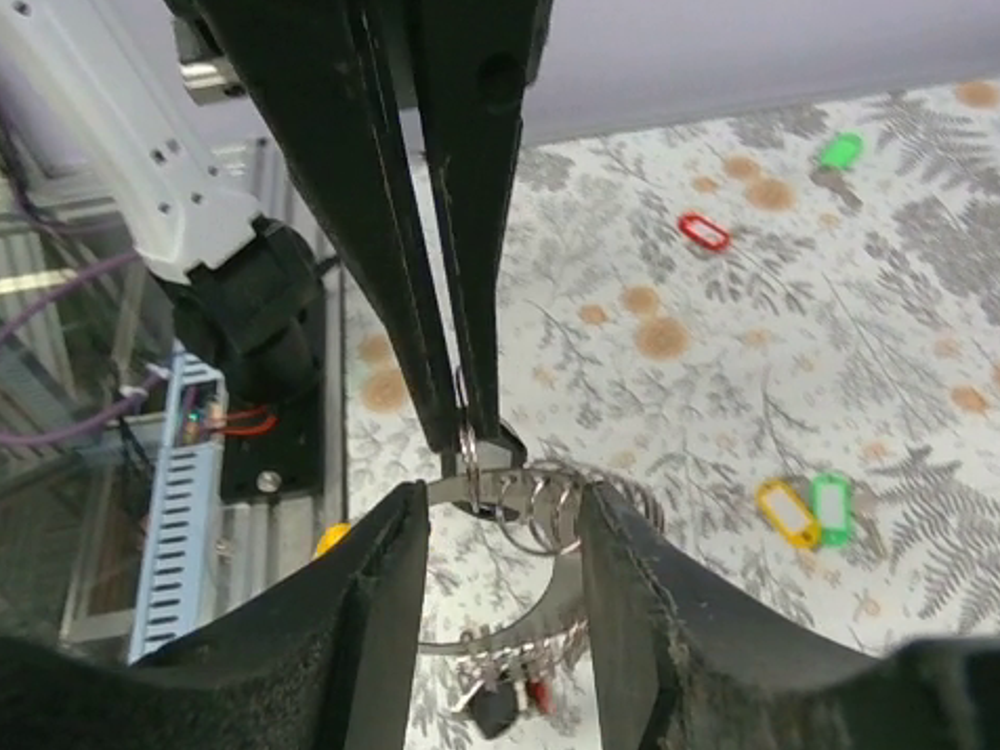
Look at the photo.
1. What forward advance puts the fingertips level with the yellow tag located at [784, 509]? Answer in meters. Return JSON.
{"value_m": 0.191}
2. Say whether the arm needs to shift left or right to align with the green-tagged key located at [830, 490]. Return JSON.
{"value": "right"}
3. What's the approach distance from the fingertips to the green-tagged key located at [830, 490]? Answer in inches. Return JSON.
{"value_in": 8.0}
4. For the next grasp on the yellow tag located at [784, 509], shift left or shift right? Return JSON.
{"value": "right"}
